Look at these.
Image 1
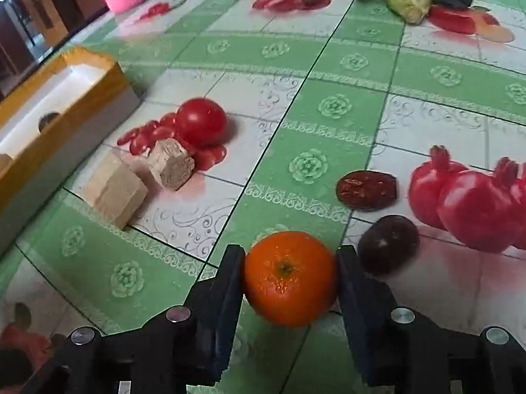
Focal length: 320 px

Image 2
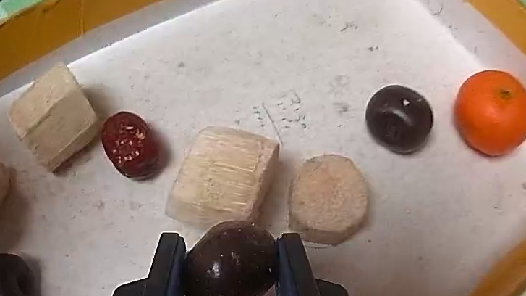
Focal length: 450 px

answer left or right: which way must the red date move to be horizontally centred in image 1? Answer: Left.
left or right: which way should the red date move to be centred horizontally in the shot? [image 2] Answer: Right.
